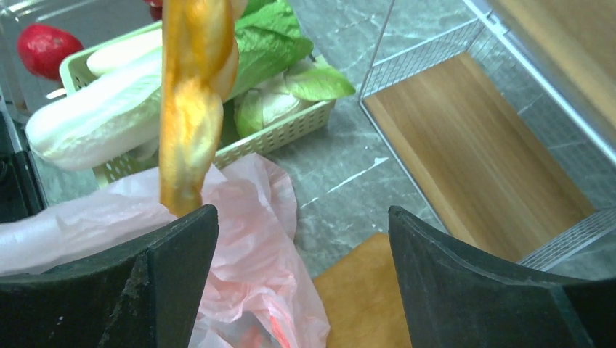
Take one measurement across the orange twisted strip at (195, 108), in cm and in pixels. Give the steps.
Real size: about 2.3 cm
Opposite edges: (161, 107), (223, 109)
Apparent size = sqrt((223 - 161)^2 + (109 - 107)^2) = 62 px
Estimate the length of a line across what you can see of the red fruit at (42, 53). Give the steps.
Real size: about 7.1 cm
Opposite edges: (30, 71), (60, 29)
Apparent size = sqrt((60 - 30)^2 + (71 - 29)^2) = 52 px
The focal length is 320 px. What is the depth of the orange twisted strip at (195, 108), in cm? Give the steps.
Depth = focal length * real size / apparent size = 320 * 2.3 / 62 = 11.9 cm
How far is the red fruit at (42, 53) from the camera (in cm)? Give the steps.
Depth = focal length * real size / apparent size = 320 * 7.1 / 52 = 43.7 cm
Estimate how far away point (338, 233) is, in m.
0.41
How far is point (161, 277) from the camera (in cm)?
9.4
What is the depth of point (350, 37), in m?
0.51
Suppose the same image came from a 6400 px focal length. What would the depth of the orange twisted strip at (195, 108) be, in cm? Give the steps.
Depth = focal length * real size / apparent size = 6400 * 2.3 / 62 = 237.4 cm
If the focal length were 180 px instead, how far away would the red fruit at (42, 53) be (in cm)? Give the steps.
Depth = focal length * real size / apparent size = 180 * 7.1 / 52 = 24.6 cm
